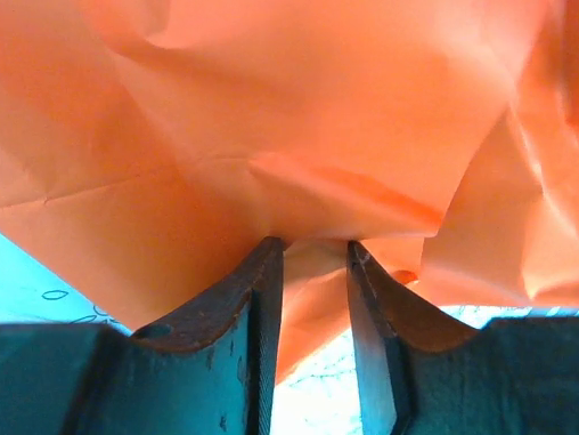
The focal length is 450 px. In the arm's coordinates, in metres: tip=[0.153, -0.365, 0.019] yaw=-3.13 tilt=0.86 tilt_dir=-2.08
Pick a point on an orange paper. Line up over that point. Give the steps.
Orange paper: pixel (178, 91)
Going straight down, the gripper lands at: (312, 249)
Offset right in the image ≈ -0.044 m
Offset up in the image ≈ 0.050 m
Image right, in the arm's axes = (cos(yaw), sin(yaw)) = (cos(-3.13), sin(-3.13)) = (-1.000, -0.012)
Image up, in the arm's axes = (-sin(yaw), cos(yaw)) = (0.012, -1.000)
Move = offset right · image right + offset up · image up = -0.044 · (-1.000, -0.012) + 0.050 · (0.012, -1.000) = (0.045, -0.049) m
New position = tip + move = (0.153, -0.365) + (0.045, -0.049) = (0.198, -0.414) m
Distance to move = √(0.045² + (-0.049)²) = 0.067 m
Already lined up (within 0.02 m)? 0.067 ≥ 0.02, so no
